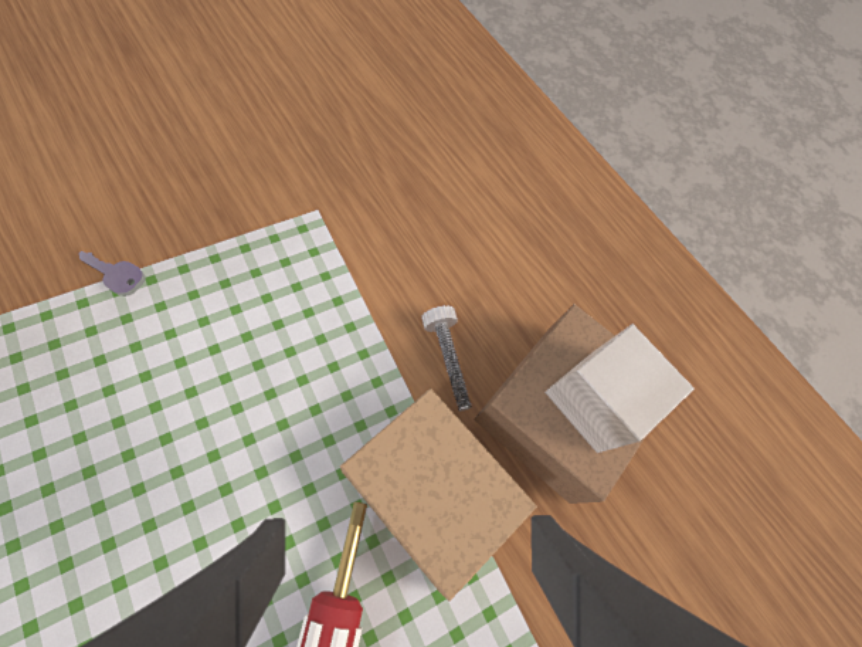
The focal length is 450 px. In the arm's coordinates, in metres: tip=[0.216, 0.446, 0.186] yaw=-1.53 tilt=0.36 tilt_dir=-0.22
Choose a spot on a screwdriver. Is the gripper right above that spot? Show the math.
Screwdriver: at (332, 620)
Where the gripper would land: (390, 533)
Gap right in the image ≈ -0.025 m
Gap up in the image ≈ -0.032 m
Image right, in the arm's axes = (cos(yaw), sin(yaw)) = (cos(-1.53), sin(-1.53)) = (0.041, -0.999)
Image up, in the arm's axes = (-sin(yaw), cos(yaw)) = (0.999, 0.041)
Move = gap right * image right + gap up * image up = -0.025 * (0.041, -0.999) + (-0.032) * (0.999, 0.041) = (-0.033, 0.024) m
Goal = tip + move = (0.216, 0.446) + (-0.033, 0.024) = (0.183, 0.470) m
Distance to move = sqrt((-0.033)^2 + 0.024^2) = 0.041 m
Lined up (within 0.02 m)? 0.041 >= 0.02, so no
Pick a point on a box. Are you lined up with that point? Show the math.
Box: at (438, 493)
Where the gripper would land: (390, 533)
Gap right in the image ≈ 0.019 m
Gap up in the image ≈ 0.017 m
Image right, in the arm's axes = (cos(yaw), sin(yaw)) = (cos(-1.53), sin(-1.53)) = (0.041, -0.999)
Image up, in the arm's axes = (-sin(yaw), cos(yaw)) = (0.999, 0.041)
Move = gap right * image right + gap up * image up = 0.019 * (0.041, -0.999) + 0.017 * (0.999, 0.041) = (0.018, -0.018) m
Goal = tip + move = (0.216, 0.446) + (0.018, -0.018) = (0.234, 0.428) m
Distance to move = sqrt(0.018^2 + (-0.018)^2) = 0.025 m
Lined up (within 0.02 m)? 0.025 >= 0.02, so no
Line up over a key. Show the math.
Key: at (116, 274)
Where the gripper would land: (390, 533)
Gap right in the image ≈ -0.154 m
Gap up in the image ≈ 0.134 m
Image right, in the arm's axes = (cos(yaw), sin(yaw)) = (cos(-1.53), sin(-1.53)) = (0.041, -0.999)
Image up, in the arm's axes = (-sin(yaw), cos(yaw)) = (0.999, 0.041)
Move = gap right * image right + gap up * image up = -0.154 * (0.041, -0.999) + 0.134 * (0.999, 0.041) = (0.128, 0.159) m
Goal = tip + move = (0.216, 0.446) + (0.128, 0.159) = (0.344, 0.605) m
Distance to move = sqrt(0.128^2 + 0.159^2) = 0.204 m
Lined up to begin with (within 0.02 m)? 0.204 >= 0.02, so no
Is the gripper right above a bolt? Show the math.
Bolt: at (440, 325)
Where the gripper would land: (390, 533)
Gap right in the image ≈ 0.025 m
Gap up in the image ≈ 0.107 m
Image right, in the arm's axes = (cos(yaw), sin(yaw)) = (cos(-1.53), sin(-1.53)) = (0.041, -0.999)
Image up, in the arm's axes = (-sin(yaw), cos(yaw)) = (0.999, 0.041)
Move = gap right * image right + gap up * image up = 0.025 * (0.041, -0.999) + 0.107 * (0.999, 0.041) = (0.108, -0.021) m
Goal = tip + move = (0.216, 0.446) + (0.108, -0.021) = (0.324, 0.425) m
Distance to move = sqrt(0.108^2 + (-0.021)^2) = 0.110 m
Lined up (within 0.02 m)? 0.110 >= 0.02, so no
